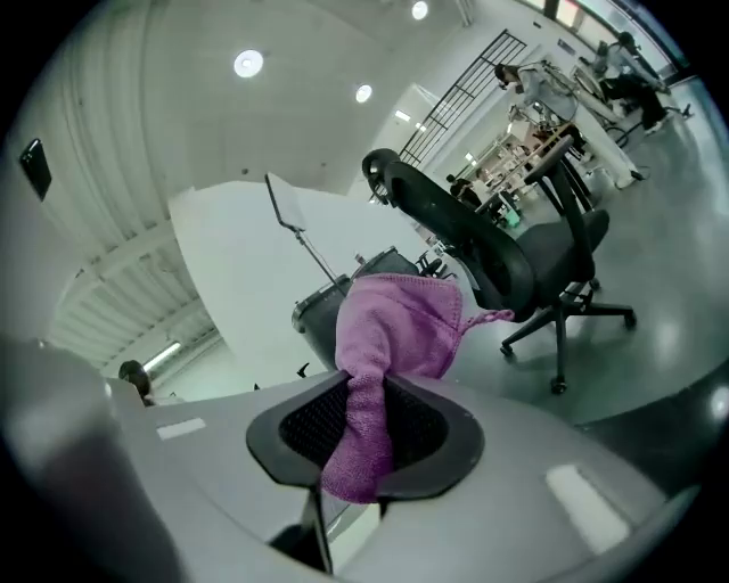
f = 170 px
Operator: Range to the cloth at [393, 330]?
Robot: 116mm
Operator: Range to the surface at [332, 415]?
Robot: 81mm
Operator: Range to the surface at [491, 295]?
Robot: 545mm
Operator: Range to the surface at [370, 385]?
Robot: 96mm
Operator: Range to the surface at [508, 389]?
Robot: 578mm
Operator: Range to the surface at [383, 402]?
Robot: 94mm
